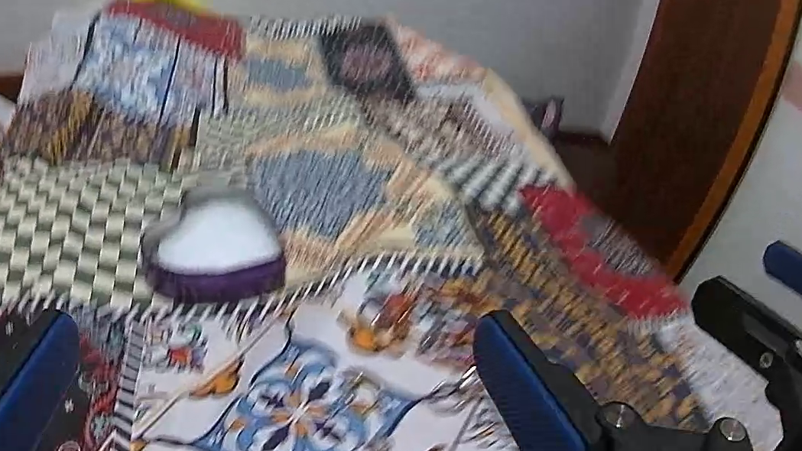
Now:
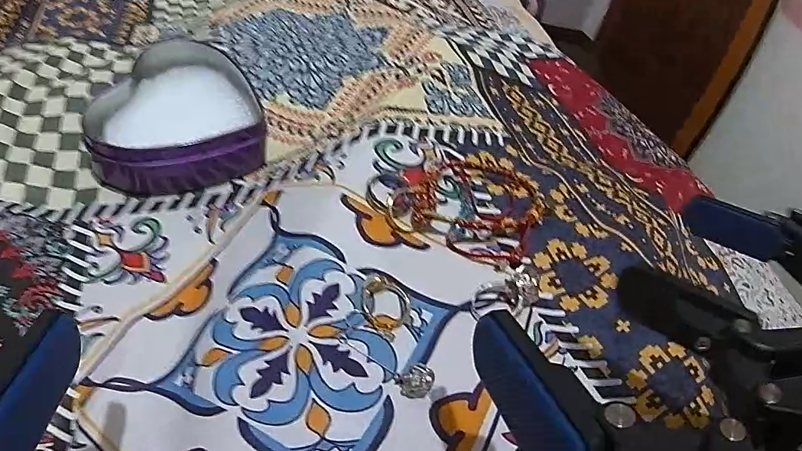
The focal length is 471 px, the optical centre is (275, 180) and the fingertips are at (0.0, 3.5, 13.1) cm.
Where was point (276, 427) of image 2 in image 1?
out of view
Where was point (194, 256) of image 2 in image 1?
[226, 354]
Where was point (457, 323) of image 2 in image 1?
[416, 410]
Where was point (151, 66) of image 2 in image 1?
[196, 199]
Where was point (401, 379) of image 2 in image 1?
[370, 445]
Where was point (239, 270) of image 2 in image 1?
[260, 365]
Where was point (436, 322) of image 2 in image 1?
[400, 409]
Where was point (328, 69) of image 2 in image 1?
[341, 205]
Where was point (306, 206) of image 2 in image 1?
[312, 321]
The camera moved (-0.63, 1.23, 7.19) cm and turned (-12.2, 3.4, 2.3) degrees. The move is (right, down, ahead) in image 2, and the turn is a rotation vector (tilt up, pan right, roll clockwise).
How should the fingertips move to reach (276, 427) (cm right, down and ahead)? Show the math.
Same point in image 1: out of view, so can't triangulate
Estimated depth ≈ 12.8 cm
Right of the camera ≈ 0.0 cm
Down from the camera ≈ 7.5 cm
Offset = (right, down, depth) - fingertips = (0.0, 7.5, 12.8) - (0.0, 3.5, 13.1) = (0.0, 4.0, -0.3) cm
Between the fingers? no
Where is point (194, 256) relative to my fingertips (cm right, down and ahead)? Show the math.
Same point in image 1: (226, 354)
Lens distortion: too large to triangulate
Estimated depth ≈ 21.5 cm
Right of the camera = (x - centre x) × depth / focal length = (194 - 275) × 21.5 / 471 = -3.7 cm
Down from the camera = (y - centre y) × depth / focal length = (256 - 180) × 21.5 / 471 = 3.5 cm
Offset = (right, down, depth) - fingertips = (-3.7, 3.5, 21.5) - (0.0, 3.5, 13.1) = (-3.7, 0.0, 8.4) cm
Between the fingers? no
